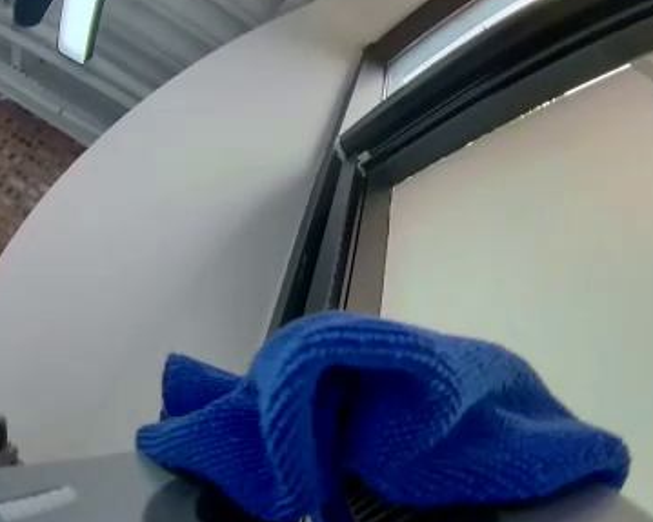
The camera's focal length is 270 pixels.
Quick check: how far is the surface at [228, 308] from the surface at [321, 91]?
571 mm
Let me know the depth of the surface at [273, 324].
307 mm
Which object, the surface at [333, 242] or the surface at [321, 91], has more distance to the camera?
The surface at [321, 91]
